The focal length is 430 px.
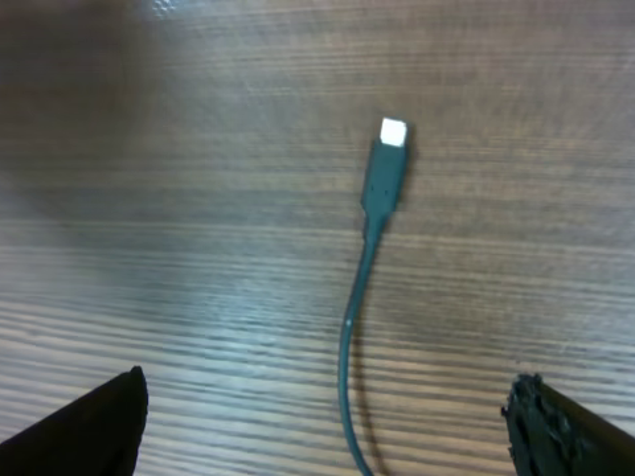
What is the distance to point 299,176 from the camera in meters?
0.152

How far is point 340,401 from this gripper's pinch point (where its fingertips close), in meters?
0.087

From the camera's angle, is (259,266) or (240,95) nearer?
(240,95)

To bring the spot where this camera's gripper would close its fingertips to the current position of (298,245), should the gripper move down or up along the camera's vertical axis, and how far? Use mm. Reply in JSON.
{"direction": "up", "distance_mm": 32}

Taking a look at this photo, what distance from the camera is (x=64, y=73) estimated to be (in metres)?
0.161

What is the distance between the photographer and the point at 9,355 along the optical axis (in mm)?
219

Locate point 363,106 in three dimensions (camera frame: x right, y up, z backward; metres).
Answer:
(0.015, 0.043, -0.139)

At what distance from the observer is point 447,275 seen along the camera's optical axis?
151mm

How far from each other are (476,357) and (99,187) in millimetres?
161

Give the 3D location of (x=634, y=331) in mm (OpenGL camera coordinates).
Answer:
(108, -32, -142)

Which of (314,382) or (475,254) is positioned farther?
(314,382)

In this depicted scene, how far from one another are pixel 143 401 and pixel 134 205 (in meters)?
0.097

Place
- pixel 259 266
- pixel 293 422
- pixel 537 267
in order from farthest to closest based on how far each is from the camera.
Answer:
pixel 293 422
pixel 259 266
pixel 537 267

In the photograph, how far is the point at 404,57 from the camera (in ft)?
0.432

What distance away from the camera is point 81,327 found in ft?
0.659

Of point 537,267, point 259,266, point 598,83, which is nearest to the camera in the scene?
point 598,83

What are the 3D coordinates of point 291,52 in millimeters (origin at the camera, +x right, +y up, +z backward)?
(-8, 60, -139)

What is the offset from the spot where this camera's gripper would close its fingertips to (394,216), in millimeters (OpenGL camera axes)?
(25, 42, -54)

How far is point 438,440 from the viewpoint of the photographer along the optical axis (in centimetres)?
17.5

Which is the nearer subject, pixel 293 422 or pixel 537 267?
pixel 537 267

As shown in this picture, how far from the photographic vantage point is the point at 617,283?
0.453ft

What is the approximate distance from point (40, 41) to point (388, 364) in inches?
7.04

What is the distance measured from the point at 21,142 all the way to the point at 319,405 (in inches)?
6.44

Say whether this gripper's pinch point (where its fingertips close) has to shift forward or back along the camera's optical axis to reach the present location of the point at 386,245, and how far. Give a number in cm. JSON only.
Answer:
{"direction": "forward", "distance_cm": 5.8}

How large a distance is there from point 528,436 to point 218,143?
0.129 m

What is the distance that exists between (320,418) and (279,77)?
5.47 inches

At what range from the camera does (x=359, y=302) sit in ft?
0.526
